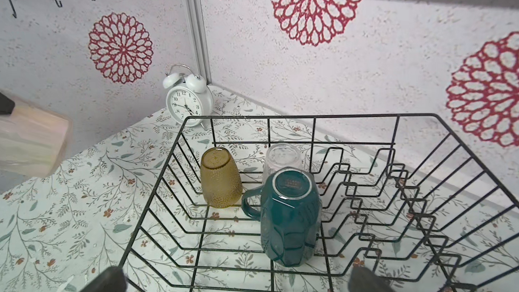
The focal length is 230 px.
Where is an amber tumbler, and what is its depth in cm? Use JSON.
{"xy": [221, 179], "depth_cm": 38.3}
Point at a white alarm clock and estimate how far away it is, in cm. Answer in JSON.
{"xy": [188, 95], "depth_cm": 57.6}
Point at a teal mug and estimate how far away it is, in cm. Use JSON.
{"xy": [291, 206], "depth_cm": 27.2}
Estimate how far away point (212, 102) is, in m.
0.604
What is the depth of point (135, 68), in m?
0.686
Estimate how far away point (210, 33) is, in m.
0.738
